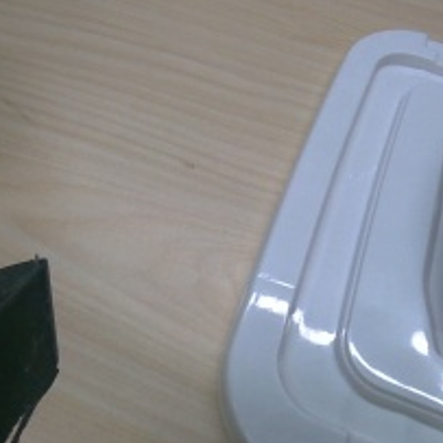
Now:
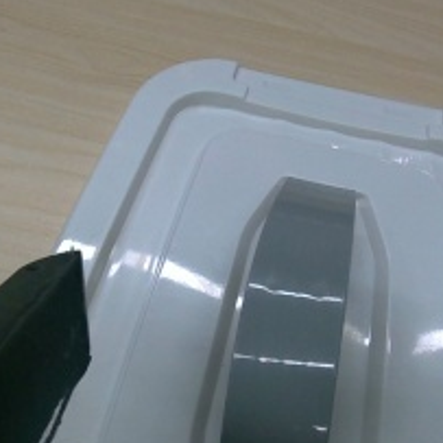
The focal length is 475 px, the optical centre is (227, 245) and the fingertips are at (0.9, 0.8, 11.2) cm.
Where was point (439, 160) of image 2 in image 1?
out of view
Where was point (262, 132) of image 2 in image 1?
out of view
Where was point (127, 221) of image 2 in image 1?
[351, 144]
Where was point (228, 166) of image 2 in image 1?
[423, 112]
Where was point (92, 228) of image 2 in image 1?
[329, 143]
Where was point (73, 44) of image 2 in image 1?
[286, 12]
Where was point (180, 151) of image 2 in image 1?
[384, 97]
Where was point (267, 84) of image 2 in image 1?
out of view
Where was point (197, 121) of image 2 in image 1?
[395, 76]
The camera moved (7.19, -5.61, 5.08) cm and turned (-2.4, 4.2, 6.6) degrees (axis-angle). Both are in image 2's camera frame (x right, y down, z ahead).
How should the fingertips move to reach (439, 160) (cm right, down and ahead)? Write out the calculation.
In image 1: out of view, so can't triangulate
Depth: about 19.5 cm
Right of the camera = (x - centre x) * depth / focal length = (439 - 227) * 19.5 / 475 = 8.7 cm
Down from the camera = (y - centre y) * depth / focal length = (160 - 245) * 19.5 / 475 = -3.5 cm
Offset = (right, down, depth) - fingertips = (8.7, -3.5, 19.5) - (0.9, 0.8, 11.2) = (7.8, -4.3, 8.3) cm
Between the fingers? no
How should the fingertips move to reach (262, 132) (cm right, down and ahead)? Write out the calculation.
In image 1: out of view, so can't triangulate
Depth: about 19.6 cm
Right of the camera = (x - centre x) * depth / focal length = (262 - 227) * 19.6 / 475 = 1.4 cm
Down from the camera = (y - centre y) * depth / focal length = (132 - 245) * 19.6 / 475 = -4.7 cm
Offset = (right, down, depth) - fingertips = (1.4, -4.7, 19.6) - (0.9, 0.8, 11.2) = (0.5, -5.5, 8.4) cm
Between the fingers? no
